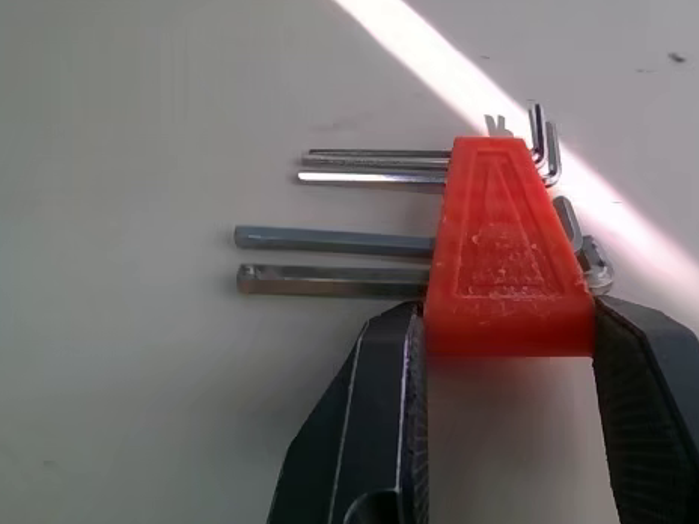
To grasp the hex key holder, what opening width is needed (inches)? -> 0.9
